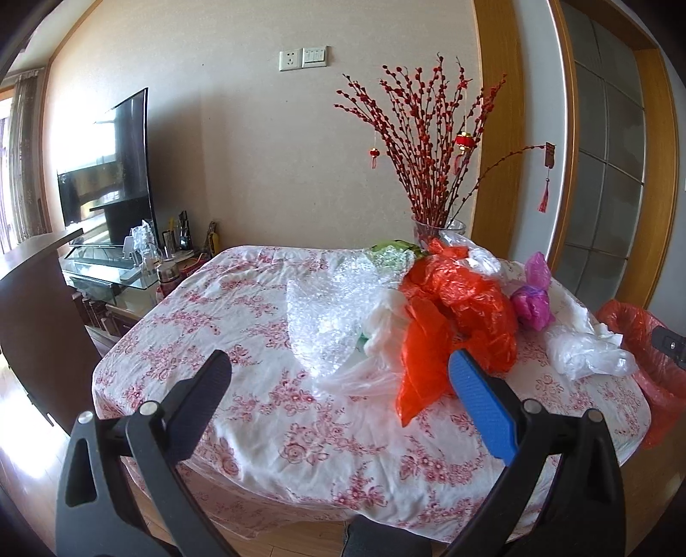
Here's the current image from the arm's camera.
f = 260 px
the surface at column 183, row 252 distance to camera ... 96 centimeters.
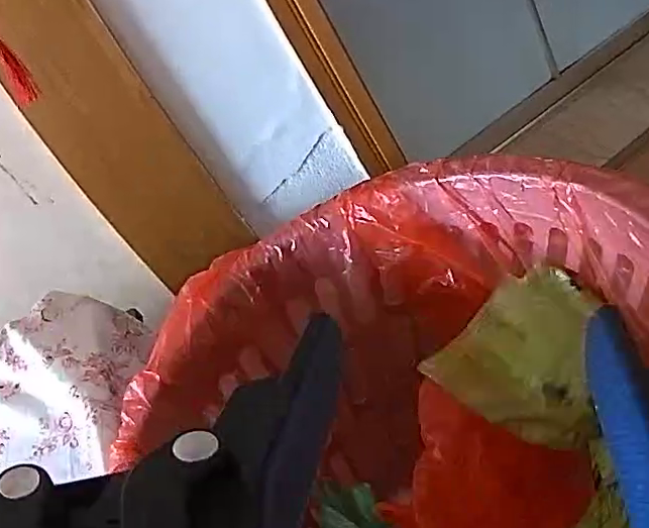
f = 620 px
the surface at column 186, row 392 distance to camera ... 30 centimeters.
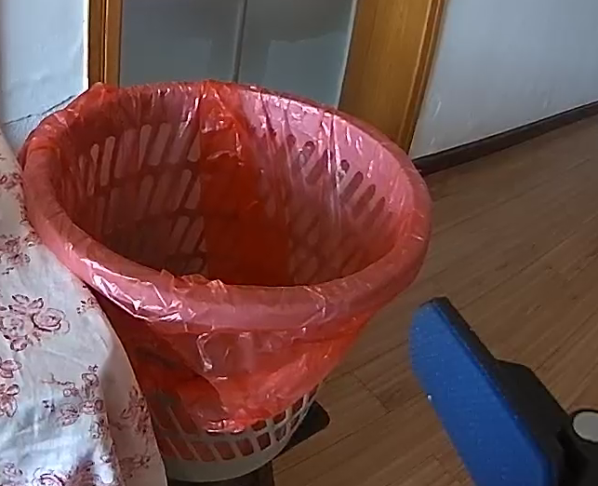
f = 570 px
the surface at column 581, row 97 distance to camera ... 263 centimeters.
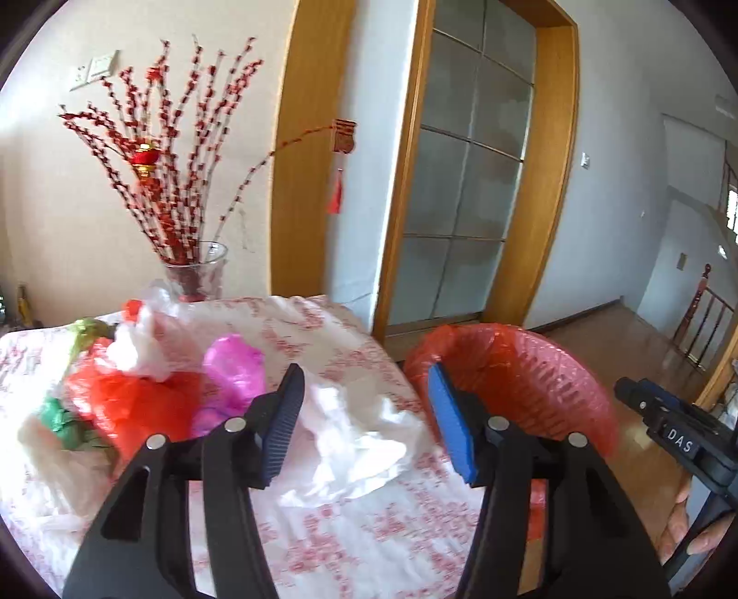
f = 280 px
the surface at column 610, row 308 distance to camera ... 245 centimeters.
